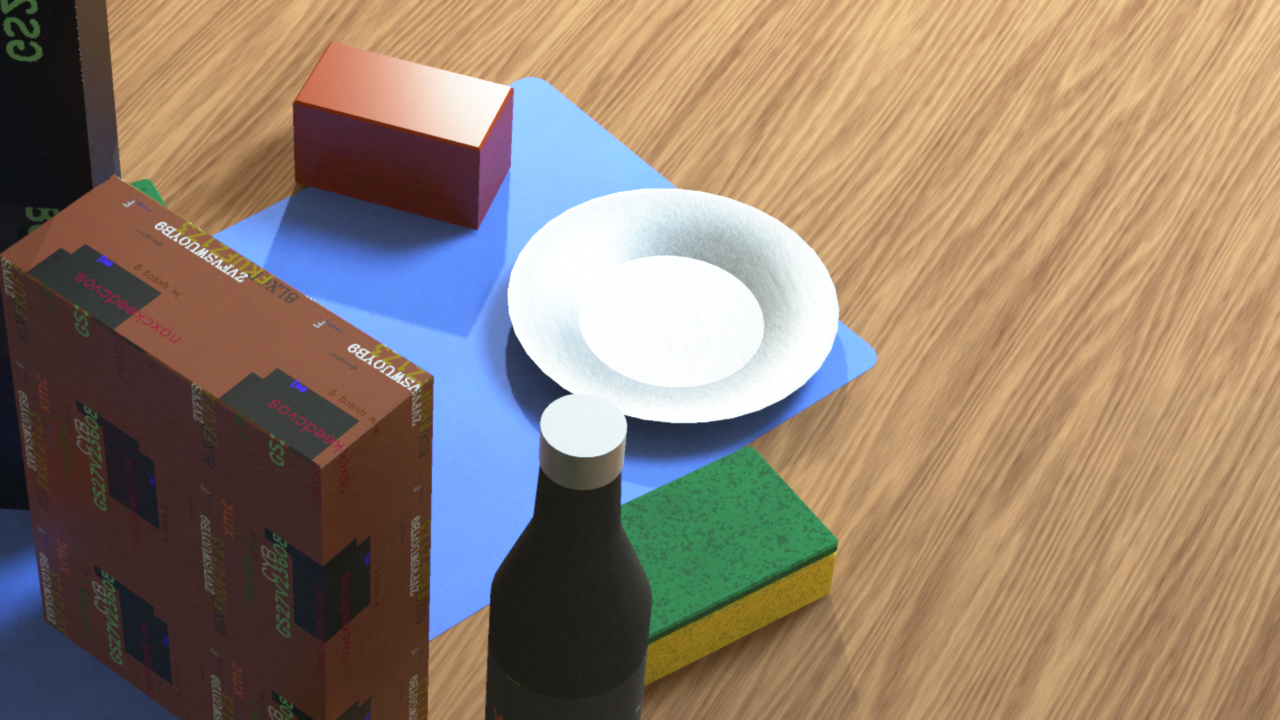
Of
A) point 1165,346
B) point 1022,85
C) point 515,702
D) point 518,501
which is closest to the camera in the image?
point 515,702

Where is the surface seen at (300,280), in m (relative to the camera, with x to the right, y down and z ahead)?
(-0.160, -0.038, 1.388)

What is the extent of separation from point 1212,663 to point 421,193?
435 millimetres

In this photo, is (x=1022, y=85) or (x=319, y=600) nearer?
(x=319, y=600)

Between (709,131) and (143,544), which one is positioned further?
(709,131)

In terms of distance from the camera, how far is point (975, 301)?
1.41 metres

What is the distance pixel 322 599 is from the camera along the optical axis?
107.2cm

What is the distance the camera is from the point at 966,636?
1.26 metres

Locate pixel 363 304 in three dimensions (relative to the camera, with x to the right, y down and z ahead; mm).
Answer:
(-130, -26, 1380)

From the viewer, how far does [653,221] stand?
4.642 ft

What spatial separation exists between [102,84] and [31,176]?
0.05 metres

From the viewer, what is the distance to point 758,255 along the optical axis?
140.4cm

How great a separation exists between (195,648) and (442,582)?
0.459 feet

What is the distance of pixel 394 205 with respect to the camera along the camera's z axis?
4.669 feet

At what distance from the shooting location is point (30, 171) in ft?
3.73

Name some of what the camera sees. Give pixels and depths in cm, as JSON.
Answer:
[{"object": "plate", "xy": [673, 305], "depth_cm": 138.7}, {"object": "bottle", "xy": [571, 583], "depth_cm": 105.2}]

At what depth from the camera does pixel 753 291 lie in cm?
139.6

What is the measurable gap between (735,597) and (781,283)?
215 mm
